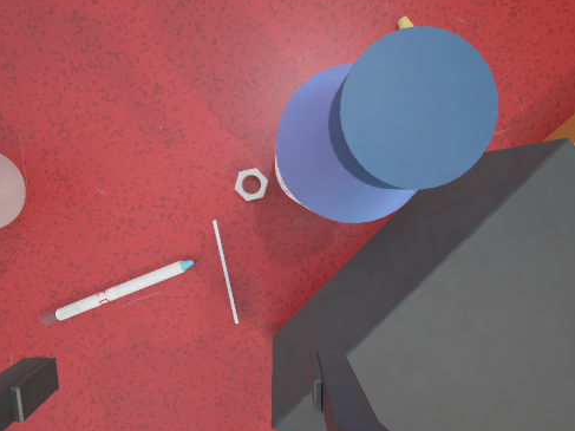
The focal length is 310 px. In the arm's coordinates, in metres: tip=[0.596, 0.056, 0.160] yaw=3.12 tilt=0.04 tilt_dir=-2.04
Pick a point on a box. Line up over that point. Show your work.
Box: at (457, 311)
Where the gripper would land: (234, 268)
Offset right in the picture ≈ 0.106 m
Offset up in the picture ≈ 0.001 m
Picture right, in the arm's axes = (cos(yaw), sin(yaw)) = (cos(3.12), sin(3.12)) = (-1.000, 0.022)
Picture up, in the arm's axes = (-sin(yaw), cos(yaw)) = (-0.022, -1.000)
Move = offset right · picture right + offset up · picture up = 0.106 · (-1.000, 0.022) + 0.001 · (-0.022, -1.000) = (-0.106, 0.001) m
New position = tip + move = (0.596, 0.056) + (-0.106, 0.001) = (0.490, 0.057) m
Distance to move = √((-0.106)² + 0.001²) = 0.106 m
Already lined up (within 0.02 m)? 0.106 ≥ 0.02, so no
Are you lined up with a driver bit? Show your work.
Driver bit: at (226, 270)
Where the gripper would land: (234, 268)
Offset right in the picture ≈ -0.005 m
Offset up in the picture ≈ -0.001 m
Picture right, in the arm's axes = (cos(yaw), sin(yaw)) = (cos(3.12), sin(3.12)) = (-1.000, 0.022)
Picture up, in the arm's axes = (-sin(yaw), cos(yaw)) = (-0.022, -1.000)
Move = offset right · picture right + offset up · picture up = -0.005 · (-1.000, 0.022) + (-0.001) · (-0.022, -1.000) = (0.005, 0.001) m
New position = tip + move = (0.596, 0.056) + (0.005, 0.001) = (0.601, 0.057) m
Distance to move = √(0.005² + 0.001²) = 0.005 m
Lined up (within 0.02 m)? 0.005 < 0.02, so yes
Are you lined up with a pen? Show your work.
Pen: at (116, 292)
Where the gripper would land: (234, 268)
Offset right in the picture ≈ -0.078 m
Offset up in the picture ≈ -0.013 m
Picture right, in the arm's axes = (cos(yaw), sin(yaw)) = (cos(3.12), sin(3.12)) = (-1.000, 0.022)
Picture up, in the arm's axes = (-sin(yaw), cos(yaw)) = (-0.022, -1.000)
Move = offset right · picture right + offset up · picture up = -0.078 · (-1.000, 0.022) + (-0.013) · (-0.022, -1.000) = (0.078, 0.011) m
New position = tip + move = (0.596, 0.056) + (0.078, 0.011) = (0.674, 0.067) m
Distance to move = √(0.078² + 0.011²) = 0.079 m
Lined up (within 0.02 m)? 0.079 ≥ 0.02, so no
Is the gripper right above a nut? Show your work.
Nut: at (241, 184)
Where the gripper would land: (234, 268)
Offset right in the picture ≈ 0.008 m
Offset up in the picture ≈ 0.057 m
Picture right, in the arm's axes = (cos(yaw), sin(yaw)) = (cos(3.12), sin(3.12)) = (-1.000, 0.022)
Picture up, in the arm's axes = (-sin(yaw), cos(yaw)) = (-0.022, -1.000)
Move = offset right · picture right + offset up · picture up = 0.008 · (-1.000, 0.022) + 0.057 · (-0.022, -1.000) = (-0.009, -0.057) m
New position = tip + move = (0.596, 0.056) + (-0.009, -0.057) = (0.587, -0.001) m
Distance to move = √((-0.009)² + (-0.057)²) = 0.058 m
Lined up (within 0.02 m)? 0.058 ≥ 0.02, so no
